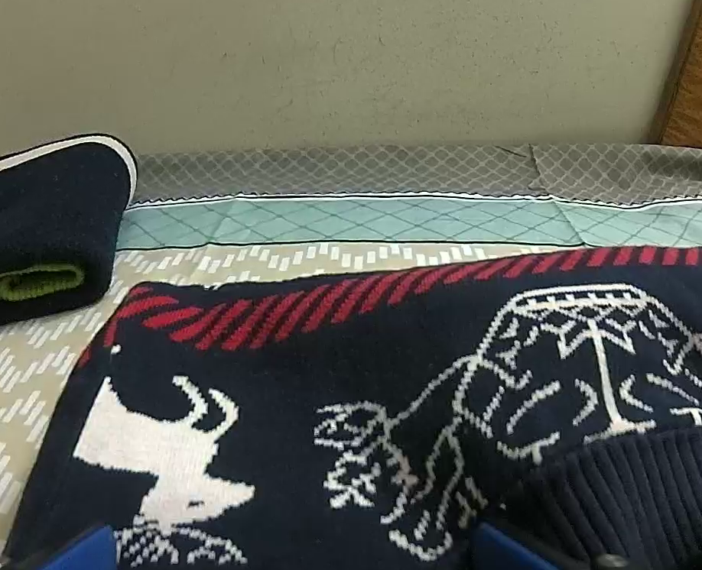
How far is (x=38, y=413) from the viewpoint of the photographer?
0.703ft

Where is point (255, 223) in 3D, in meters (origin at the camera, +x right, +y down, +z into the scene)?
(-0.061, -0.040, 0.364)

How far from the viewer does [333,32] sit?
42.0 centimetres

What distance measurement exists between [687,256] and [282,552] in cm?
17.3

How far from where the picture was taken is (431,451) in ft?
0.505

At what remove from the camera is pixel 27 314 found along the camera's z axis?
27.9 centimetres

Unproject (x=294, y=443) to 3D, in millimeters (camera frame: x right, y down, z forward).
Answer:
(-17, 47, 163)

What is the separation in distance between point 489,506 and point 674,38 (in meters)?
0.441

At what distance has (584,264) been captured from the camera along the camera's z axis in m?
0.184

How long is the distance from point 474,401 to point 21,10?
0.489 m

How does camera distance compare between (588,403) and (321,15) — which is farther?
(321,15)

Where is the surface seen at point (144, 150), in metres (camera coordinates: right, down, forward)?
(-0.177, -0.124, 0.470)

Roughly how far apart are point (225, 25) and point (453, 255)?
26.9cm

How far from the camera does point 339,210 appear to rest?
1.228 ft

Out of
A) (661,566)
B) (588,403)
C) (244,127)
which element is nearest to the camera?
(661,566)

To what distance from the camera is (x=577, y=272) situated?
18.1cm

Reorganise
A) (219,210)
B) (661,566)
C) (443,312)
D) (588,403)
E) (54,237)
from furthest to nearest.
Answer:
(219,210)
(54,237)
(443,312)
(588,403)
(661,566)

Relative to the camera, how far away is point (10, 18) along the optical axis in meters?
0.401

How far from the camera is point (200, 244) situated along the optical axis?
342mm

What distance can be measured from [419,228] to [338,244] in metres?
0.052

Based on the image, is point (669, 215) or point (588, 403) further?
point (669, 215)

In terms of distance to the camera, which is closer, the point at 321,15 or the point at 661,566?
the point at 661,566
